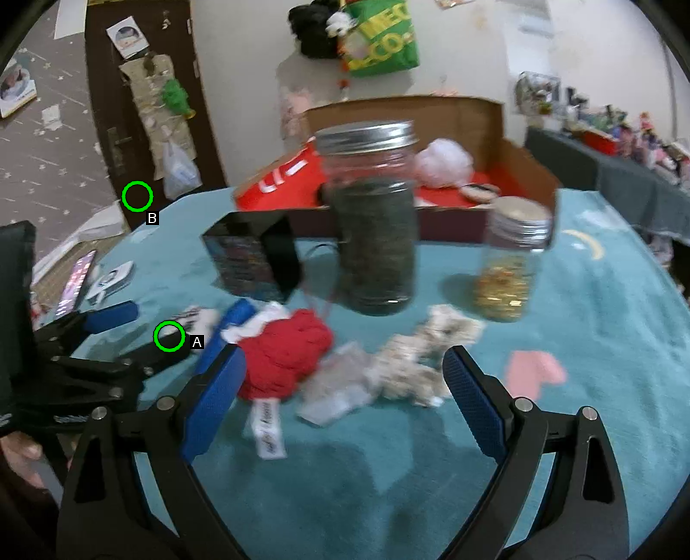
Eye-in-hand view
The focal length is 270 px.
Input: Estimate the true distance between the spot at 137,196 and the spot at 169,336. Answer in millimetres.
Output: 1337 millimeters
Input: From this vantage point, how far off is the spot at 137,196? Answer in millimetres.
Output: 999 millimeters
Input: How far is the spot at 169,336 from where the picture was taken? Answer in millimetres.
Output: 131 millimeters
